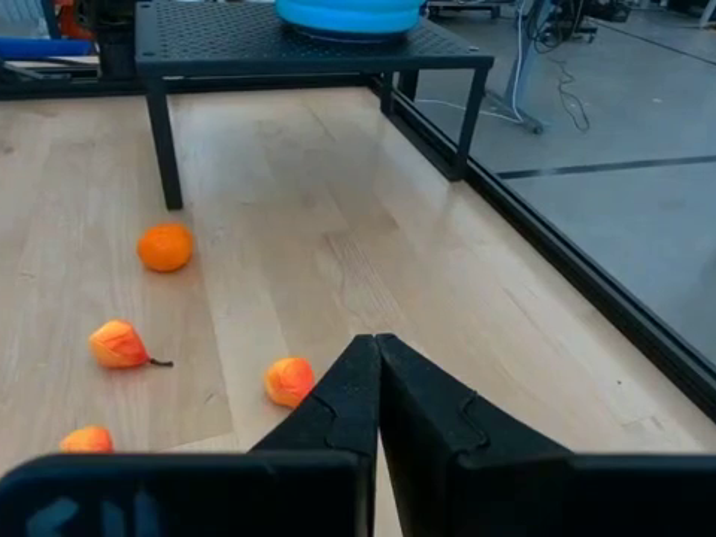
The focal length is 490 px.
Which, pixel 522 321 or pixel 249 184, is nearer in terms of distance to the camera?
pixel 522 321

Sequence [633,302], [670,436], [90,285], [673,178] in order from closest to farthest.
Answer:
[670,436], [90,285], [633,302], [673,178]

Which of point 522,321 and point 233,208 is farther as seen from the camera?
point 233,208

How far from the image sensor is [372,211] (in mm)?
485

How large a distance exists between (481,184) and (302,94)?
335 millimetres

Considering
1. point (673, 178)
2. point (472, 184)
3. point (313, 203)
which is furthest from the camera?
point (673, 178)

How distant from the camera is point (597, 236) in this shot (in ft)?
6.974

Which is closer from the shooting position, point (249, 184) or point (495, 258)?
point (495, 258)

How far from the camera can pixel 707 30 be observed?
545.8 cm

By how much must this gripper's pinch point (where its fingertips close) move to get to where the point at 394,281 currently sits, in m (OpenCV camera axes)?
(0.026, -0.009, 0.294)

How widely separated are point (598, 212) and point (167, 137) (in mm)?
2281

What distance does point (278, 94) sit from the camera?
71.1 cm

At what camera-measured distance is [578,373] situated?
13.63 inches

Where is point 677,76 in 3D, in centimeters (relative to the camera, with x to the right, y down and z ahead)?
(268.3, -161.4, 422.0)

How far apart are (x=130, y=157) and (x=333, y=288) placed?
299 mm

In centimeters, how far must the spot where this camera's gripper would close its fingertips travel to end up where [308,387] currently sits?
19.0

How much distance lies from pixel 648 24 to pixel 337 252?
653.4 centimetres

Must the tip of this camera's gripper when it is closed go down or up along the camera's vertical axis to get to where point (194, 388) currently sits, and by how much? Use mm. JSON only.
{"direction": "down", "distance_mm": 57}

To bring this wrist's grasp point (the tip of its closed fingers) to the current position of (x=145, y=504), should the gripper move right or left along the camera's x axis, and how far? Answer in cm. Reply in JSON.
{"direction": "left", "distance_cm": 1.9}

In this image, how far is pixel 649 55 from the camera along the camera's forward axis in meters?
4.646

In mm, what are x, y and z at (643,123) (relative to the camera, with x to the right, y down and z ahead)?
(1874, -958, 3290)

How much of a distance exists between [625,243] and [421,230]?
196.0cm

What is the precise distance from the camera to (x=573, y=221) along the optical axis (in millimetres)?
2206

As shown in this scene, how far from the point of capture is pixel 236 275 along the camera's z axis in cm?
38.5

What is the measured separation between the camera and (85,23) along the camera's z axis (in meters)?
0.600

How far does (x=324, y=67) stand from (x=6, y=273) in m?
0.307

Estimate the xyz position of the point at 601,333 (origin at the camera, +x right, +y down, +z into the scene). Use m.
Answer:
(0.187, 0.050, 0.382)
